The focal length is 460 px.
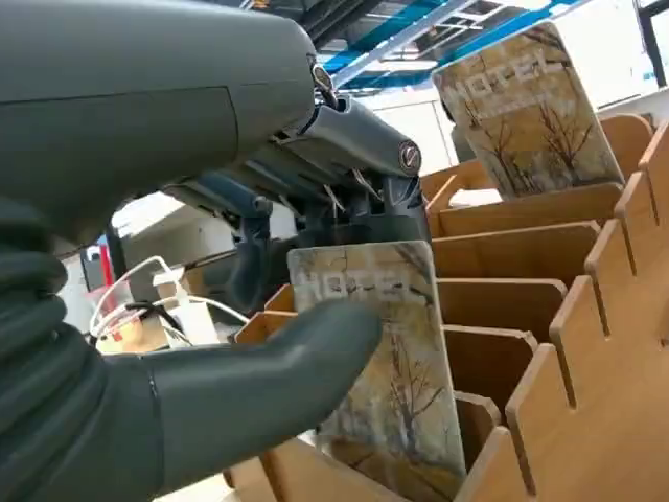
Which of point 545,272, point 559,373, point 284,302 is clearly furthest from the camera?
point 284,302

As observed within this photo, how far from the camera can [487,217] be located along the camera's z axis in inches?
7.78

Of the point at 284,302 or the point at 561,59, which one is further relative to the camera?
the point at 284,302

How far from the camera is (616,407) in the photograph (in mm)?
124

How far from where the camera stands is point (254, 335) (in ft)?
0.911

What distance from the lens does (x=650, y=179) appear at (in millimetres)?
145

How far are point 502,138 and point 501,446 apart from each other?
11.6cm

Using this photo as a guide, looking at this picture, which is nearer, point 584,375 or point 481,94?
point 584,375

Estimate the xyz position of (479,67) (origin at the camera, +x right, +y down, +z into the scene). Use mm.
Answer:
(50, -64, 154)

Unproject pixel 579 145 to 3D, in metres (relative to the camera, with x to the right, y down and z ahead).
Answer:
(0.084, -0.036, 0.149)

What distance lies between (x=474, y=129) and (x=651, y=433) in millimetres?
122

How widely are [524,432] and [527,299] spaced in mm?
47

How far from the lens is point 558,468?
10.8cm

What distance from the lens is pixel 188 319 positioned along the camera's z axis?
445 millimetres

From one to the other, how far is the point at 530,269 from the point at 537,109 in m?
0.056

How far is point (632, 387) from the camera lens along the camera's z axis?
0.130m

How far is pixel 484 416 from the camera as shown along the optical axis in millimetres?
108

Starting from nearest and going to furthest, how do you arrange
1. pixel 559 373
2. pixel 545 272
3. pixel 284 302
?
pixel 559 373
pixel 545 272
pixel 284 302

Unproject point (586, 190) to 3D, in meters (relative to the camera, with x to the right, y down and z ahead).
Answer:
(0.091, -0.022, 0.156)

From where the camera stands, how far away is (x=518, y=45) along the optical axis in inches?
5.46

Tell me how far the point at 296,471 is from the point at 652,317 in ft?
0.425

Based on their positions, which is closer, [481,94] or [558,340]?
[558,340]
